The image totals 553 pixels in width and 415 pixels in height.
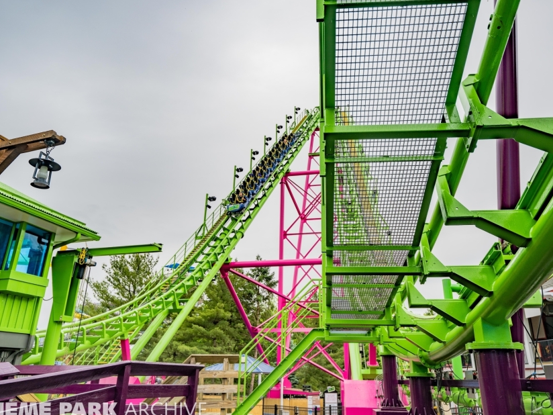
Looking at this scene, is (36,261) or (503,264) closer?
(503,264)

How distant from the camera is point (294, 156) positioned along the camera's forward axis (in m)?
17.8

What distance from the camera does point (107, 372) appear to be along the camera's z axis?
2.73 metres

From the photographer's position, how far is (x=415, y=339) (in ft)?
22.6

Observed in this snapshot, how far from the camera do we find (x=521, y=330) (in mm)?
4557

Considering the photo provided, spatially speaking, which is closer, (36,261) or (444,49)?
(444,49)

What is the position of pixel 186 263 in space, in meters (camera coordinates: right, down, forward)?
(-2.73, 1.71, 13.17)

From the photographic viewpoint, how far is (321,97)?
291 cm

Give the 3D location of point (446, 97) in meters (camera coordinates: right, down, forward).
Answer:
(1.14, -0.73, 2.81)

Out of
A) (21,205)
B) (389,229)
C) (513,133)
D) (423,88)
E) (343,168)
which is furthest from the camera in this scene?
(21,205)

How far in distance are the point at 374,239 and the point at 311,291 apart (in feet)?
31.1

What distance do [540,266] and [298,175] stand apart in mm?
14165

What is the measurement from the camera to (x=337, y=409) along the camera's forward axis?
64.7 ft

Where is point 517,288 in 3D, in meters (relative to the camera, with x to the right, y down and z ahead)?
(1.81, 0.61, 3.15)

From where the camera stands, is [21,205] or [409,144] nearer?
[409,144]

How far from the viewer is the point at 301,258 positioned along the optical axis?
48.4ft

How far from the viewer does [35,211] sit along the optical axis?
818 centimetres

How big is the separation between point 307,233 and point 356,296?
9651mm

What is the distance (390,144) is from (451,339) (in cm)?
310

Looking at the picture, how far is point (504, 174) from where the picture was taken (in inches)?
136

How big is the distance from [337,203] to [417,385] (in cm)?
506

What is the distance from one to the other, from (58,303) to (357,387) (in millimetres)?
7764

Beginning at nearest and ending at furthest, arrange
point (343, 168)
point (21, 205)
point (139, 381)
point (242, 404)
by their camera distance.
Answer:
1. point (343, 168)
2. point (21, 205)
3. point (242, 404)
4. point (139, 381)
